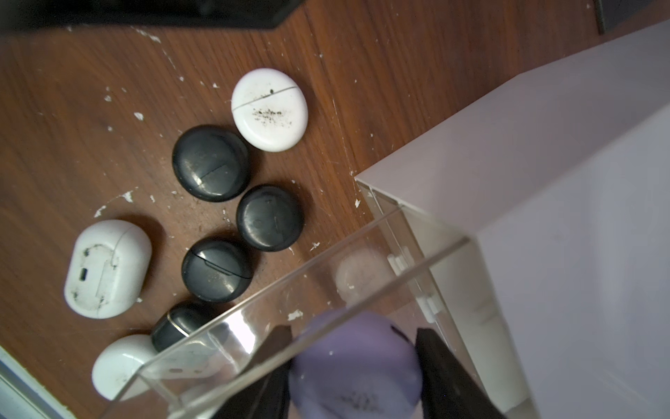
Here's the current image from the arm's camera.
sideways move needed to align with the lavender case near (357, 367)?
0.3 centimeters right
What's the z-distance of the lavender case near (357, 367) from the camera?
7.7 centimeters
